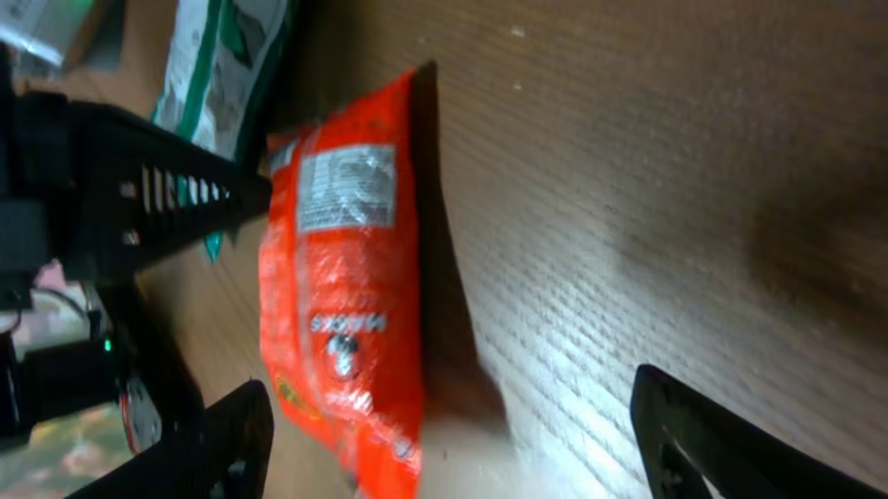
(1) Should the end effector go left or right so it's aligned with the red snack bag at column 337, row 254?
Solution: left
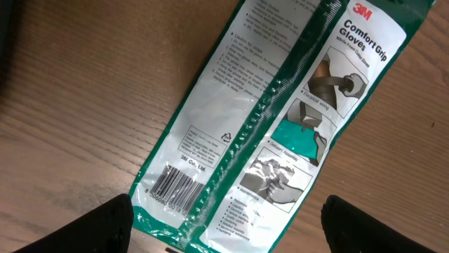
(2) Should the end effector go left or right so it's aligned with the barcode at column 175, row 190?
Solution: left
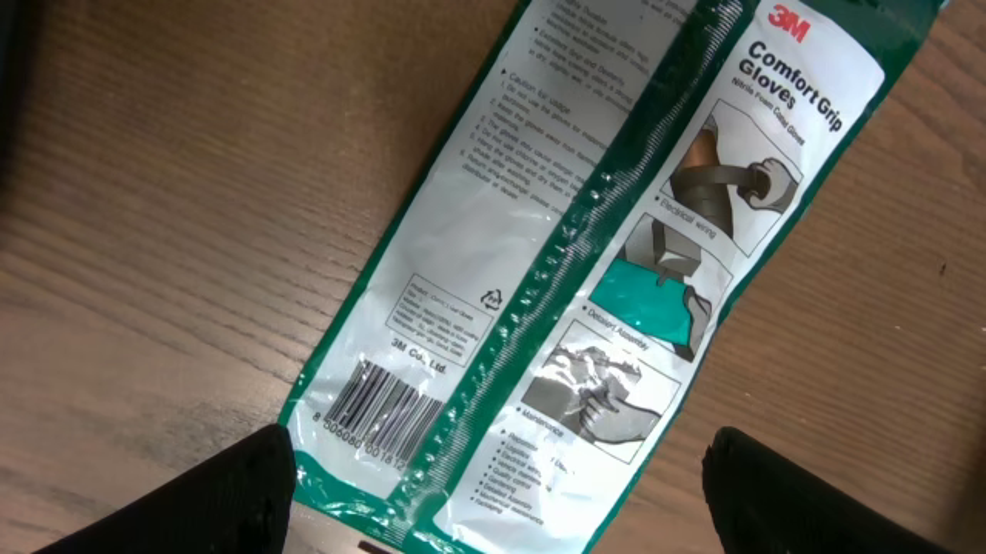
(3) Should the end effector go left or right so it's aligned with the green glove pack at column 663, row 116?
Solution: right
